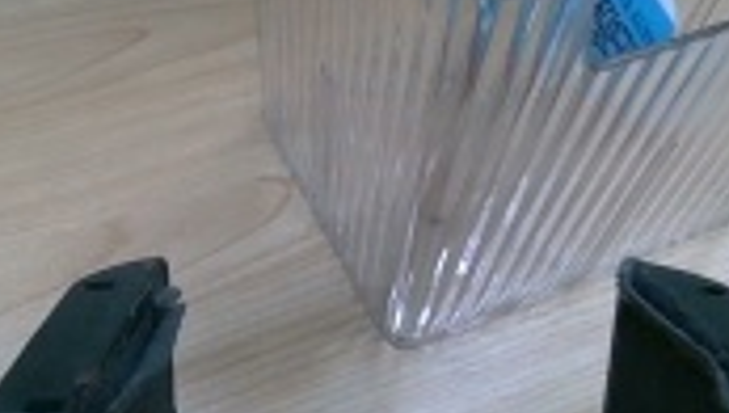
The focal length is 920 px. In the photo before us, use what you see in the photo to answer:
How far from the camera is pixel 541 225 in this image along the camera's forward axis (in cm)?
17.9

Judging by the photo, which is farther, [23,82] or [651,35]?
[23,82]

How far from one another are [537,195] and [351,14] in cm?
4.6

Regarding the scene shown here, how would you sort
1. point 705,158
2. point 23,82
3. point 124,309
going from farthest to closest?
point 23,82
point 705,158
point 124,309

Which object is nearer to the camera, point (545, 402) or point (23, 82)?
point (545, 402)

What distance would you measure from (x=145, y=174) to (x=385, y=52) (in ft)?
0.317

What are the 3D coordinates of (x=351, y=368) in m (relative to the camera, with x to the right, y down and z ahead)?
(-0.003, 0.036, 0.200)

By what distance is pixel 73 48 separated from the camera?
24.8 centimetres

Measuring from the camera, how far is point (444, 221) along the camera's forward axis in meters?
0.160

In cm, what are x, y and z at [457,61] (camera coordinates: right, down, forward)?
(1.2, -2.0, 12.7)

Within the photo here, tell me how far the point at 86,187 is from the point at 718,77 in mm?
142

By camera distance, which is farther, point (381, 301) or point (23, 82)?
point (23, 82)

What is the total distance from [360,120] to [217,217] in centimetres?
6.2

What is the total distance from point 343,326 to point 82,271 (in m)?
0.061

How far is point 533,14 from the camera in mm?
120

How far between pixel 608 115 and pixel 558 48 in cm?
2.8

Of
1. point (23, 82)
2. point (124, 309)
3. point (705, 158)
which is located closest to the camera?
point (124, 309)

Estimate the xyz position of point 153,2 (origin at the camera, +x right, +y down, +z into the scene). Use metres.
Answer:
(-0.060, -0.058, 0.261)

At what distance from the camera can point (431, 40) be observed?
132 millimetres

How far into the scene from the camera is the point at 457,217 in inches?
6.30

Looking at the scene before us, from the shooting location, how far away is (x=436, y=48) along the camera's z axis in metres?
0.132

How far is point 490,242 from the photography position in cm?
17.5

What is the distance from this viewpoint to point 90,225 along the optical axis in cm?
21.4
